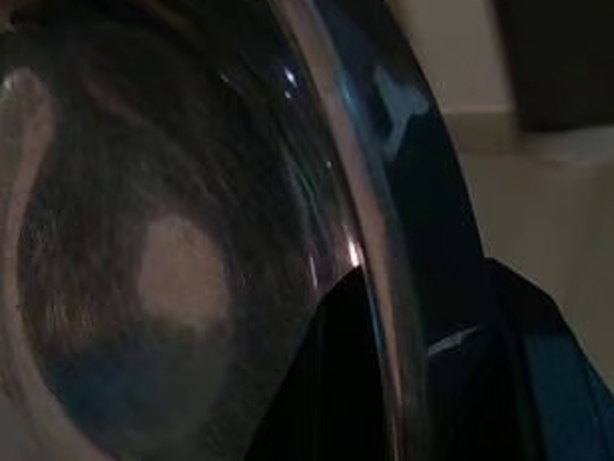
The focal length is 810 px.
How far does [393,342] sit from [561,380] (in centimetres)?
1.6

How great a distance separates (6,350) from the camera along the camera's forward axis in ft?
0.49

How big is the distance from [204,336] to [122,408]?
2.2 cm

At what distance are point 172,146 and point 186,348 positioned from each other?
3.2cm

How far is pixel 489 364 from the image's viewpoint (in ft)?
0.25

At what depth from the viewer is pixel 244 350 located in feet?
0.41

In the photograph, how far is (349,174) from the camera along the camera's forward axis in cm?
7.3

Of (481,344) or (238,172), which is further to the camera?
(238,172)

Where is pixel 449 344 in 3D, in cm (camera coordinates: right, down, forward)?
(1.3, 1.0, 7.4)

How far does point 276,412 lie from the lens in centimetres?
7.5

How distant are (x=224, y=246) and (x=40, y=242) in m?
0.04

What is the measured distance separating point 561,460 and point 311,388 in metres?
0.02

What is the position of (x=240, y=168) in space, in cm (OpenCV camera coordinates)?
(-1.0, -0.9, 11.9)

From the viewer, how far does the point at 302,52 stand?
73 mm

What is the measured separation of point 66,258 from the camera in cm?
14.0

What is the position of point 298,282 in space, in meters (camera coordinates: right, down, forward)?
(-0.001, 0.007, 0.114)

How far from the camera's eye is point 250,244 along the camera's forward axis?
0.394ft

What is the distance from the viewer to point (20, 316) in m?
0.15

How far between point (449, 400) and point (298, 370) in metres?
0.01
